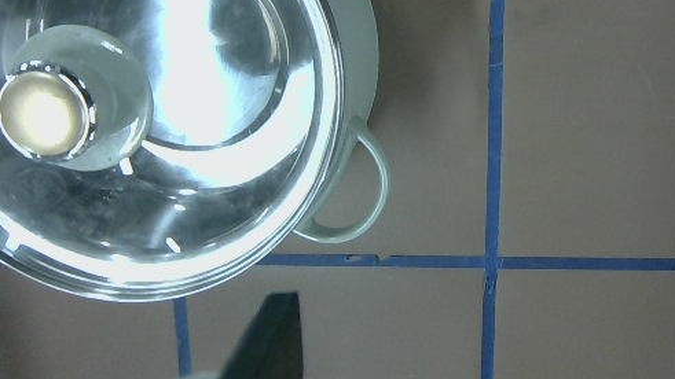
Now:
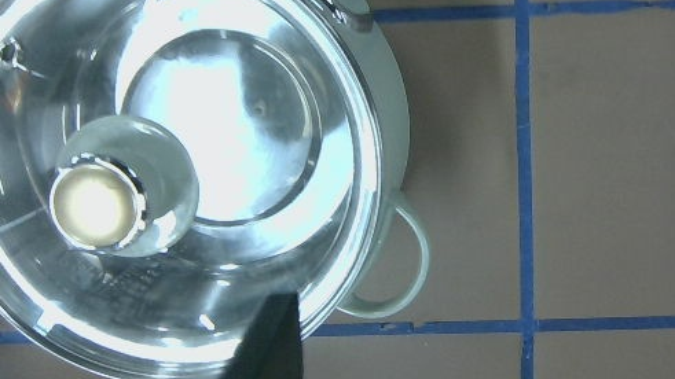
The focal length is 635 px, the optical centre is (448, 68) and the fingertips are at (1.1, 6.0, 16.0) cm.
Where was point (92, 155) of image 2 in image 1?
[42, 63]
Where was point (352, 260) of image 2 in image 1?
[310, 185]
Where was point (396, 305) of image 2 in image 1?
[355, 231]
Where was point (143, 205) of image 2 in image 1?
[92, 117]
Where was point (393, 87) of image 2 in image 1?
[363, 18]
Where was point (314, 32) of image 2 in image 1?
out of view
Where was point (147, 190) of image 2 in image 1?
[96, 102]
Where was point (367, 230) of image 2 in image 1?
[325, 155]
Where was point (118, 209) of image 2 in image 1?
[67, 120]
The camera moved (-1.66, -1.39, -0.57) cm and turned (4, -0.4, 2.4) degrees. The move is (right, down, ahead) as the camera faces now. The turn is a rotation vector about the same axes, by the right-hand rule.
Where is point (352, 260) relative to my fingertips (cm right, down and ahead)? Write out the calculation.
Match in image 1: (310, 185)
Lens distortion: small
Without the rotation = (310, 185) rotated by (-4, 0.4, -2.4) degrees = (319, 237)
Disparity in x = 319 - 352 = -33 px
Pixels from centre = 319 - 448 = -129 px
Depth = (focal length * move right - pixels from centre * move ahead) / disparity = (635 * (-1.66) - (-129) * (-0.57)) / (-33) = (-1054.1 - 73.53) / (-33) = -1127.63 / (-33) = 34.2 cm
Right of the camera = (x - centre x) * depth / focal length = (352 - 448) * 34.2 / 635 = -5.2 cm
Down from the camera = (y - centre y) * depth / focal length = (260 - 68) * 34.2 / 635 = 10.3 cm
Offset = (right, down, depth) - fingertips = (-5.2, 10.3, 34.2) - (1.1, 6.0, 16.0) = (-6.3, 4.3, 18.2) cm
Would closing now pinch that exact spot? no
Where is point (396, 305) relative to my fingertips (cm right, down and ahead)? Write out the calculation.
Match in image 1: (355, 231)
Lens distortion: small
Without the rotation = (355, 231) rotated by (-4, 0.4, -2.4) degrees = (366, 283)
Disparity in x = 366 - 396 = -30 px
Pixels from centre = 366 - 448 = -82 px
Depth = (focal length * move right - pixels from centre * move ahead) / disparity = (635 * (-1.66) - (-82) * (-0.57)) / (-30) = (-1054.1 - 46.74) / (-30) = -1100.84 / (-30) = 36.7 cm
Right of the camera = (x - centre x) * depth / focal length = (396 - 448) * 36.7 / 635 = -3.0 cm
Down from the camera = (y - centre y) * depth / focal length = (305 - 68) * 36.7 / 635 = 13.7 cm
Offset = (right, down, depth) - fingertips = (-3.0, 13.7, 36.7) - (1.1, 6.0, 16.0) = (-4.1, 7.7, 20.7) cm
Would closing now pinch that exact spot? no
